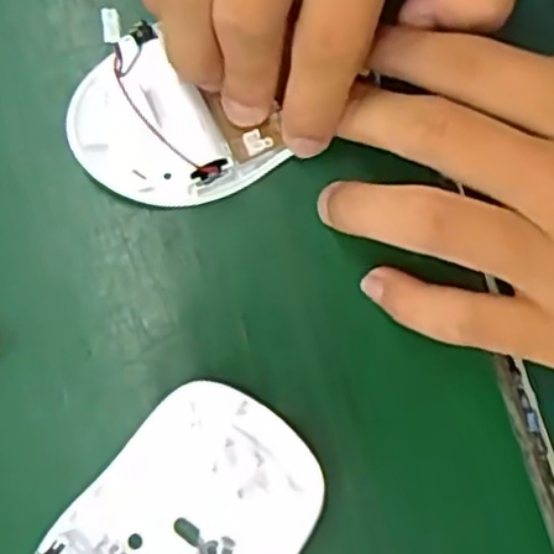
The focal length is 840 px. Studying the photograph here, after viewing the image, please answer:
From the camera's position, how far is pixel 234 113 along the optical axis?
0.817 ft

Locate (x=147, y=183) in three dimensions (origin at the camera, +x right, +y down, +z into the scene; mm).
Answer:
(-40, -29, 253)

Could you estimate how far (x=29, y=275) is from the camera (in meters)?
0.250

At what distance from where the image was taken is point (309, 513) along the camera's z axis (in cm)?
23.7

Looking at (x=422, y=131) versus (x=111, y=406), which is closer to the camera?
(x=422, y=131)

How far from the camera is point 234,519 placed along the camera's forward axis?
23.9 cm

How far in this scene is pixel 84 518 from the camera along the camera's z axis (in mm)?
236

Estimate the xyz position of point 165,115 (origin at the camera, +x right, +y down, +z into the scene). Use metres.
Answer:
(-0.034, -0.049, 0.248)

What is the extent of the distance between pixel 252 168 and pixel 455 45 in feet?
0.230

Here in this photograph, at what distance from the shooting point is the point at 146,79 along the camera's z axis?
24.6 centimetres

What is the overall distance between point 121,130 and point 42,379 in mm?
78

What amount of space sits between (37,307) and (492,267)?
0.428ft

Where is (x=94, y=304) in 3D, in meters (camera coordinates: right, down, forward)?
(-0.055, 0.008, 0.250)

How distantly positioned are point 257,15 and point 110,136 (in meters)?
0.069

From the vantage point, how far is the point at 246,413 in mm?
243

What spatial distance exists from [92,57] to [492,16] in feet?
0.407

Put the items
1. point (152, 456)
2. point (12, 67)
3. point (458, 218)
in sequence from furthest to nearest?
point (12, 67) → point (152, 456) → point (458, 218)

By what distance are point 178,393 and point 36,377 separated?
0.139ft

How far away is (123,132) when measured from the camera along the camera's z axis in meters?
0.255

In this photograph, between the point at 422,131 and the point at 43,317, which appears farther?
the point at 43,317

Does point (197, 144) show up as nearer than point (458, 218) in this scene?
No

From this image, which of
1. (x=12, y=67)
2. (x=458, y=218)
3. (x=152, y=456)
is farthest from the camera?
(x=12, y=67)

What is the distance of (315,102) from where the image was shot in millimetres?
230
